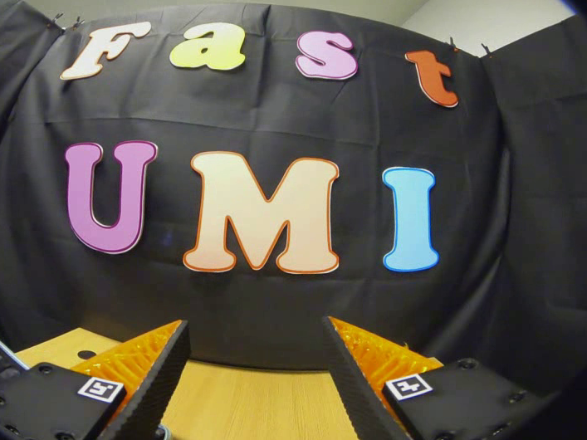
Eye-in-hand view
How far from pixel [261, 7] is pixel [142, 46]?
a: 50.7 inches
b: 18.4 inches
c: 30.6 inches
b
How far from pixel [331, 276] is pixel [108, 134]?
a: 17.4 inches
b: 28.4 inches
b
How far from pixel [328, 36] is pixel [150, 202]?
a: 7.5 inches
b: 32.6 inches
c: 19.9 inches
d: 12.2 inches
b
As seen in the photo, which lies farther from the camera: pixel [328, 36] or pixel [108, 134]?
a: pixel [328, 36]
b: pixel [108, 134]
a
